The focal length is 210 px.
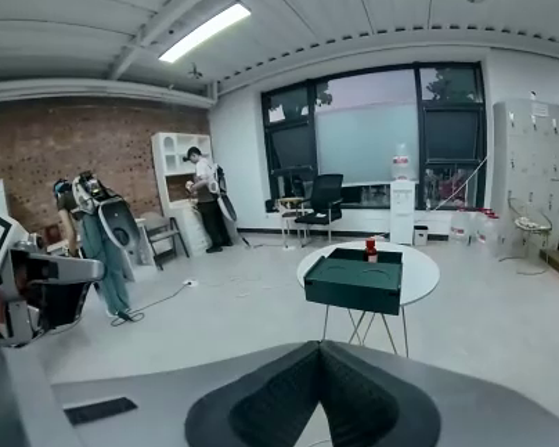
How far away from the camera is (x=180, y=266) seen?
284.1 cm

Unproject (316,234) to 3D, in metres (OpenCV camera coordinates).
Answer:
(0.596, 0.180, 3.391)

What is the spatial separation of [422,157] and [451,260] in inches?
62.36

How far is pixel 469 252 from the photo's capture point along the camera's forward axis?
6.079ft

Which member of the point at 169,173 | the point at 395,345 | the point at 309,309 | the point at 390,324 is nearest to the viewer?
the point at 395,345

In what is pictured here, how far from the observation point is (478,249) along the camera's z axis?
1.811m

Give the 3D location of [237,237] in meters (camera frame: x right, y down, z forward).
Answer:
(-0.723, 0.231, 3.613)

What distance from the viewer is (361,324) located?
1233mm

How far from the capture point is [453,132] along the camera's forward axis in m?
2.218

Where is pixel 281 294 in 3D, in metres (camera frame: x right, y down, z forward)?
(0.007, 0.628, 1.818)

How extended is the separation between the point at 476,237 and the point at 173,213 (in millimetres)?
4243

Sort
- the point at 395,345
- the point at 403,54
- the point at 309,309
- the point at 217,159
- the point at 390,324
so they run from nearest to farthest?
the point at 395,345 < the point at 390,324 < the point at 309,309 < the point at 403,54 < the point at 217,159

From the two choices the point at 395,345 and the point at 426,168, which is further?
the point at 426,168

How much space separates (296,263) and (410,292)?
6.375 feet

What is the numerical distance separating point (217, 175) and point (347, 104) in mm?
2241

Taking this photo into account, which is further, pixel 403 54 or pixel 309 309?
pixel 403 54

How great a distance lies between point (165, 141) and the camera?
311.1 cm

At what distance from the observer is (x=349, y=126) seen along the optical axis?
302.1cm

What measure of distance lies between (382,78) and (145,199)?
4.082m

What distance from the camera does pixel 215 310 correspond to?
5.608 ft

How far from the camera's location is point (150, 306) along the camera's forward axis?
1884 millimetres

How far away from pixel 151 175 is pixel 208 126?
1.569 metres

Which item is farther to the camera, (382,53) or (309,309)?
(382,53)
